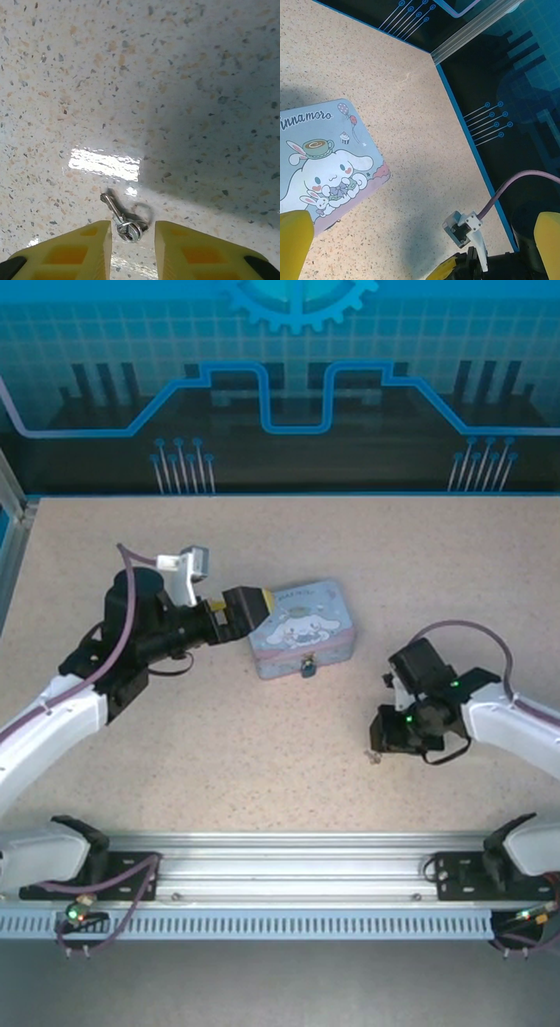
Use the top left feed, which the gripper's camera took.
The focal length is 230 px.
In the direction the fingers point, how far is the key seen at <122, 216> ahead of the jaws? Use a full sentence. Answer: The approach-axis offset between the TCP and the key seen at <122, 216> is 2.5 cm.
